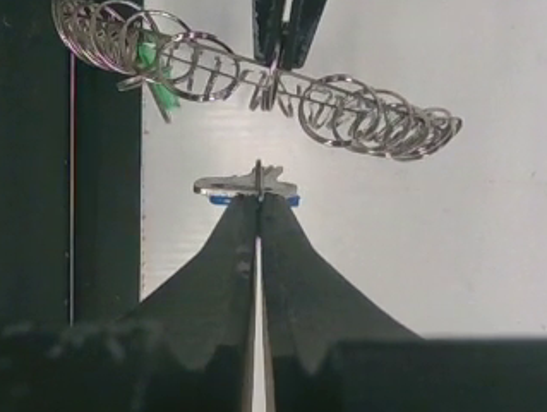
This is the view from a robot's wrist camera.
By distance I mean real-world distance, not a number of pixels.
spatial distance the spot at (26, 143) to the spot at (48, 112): 0.8 inches.
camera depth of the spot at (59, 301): 14.0 inches.
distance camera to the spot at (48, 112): 13.4 inches.
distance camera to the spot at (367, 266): 15.0 inches.
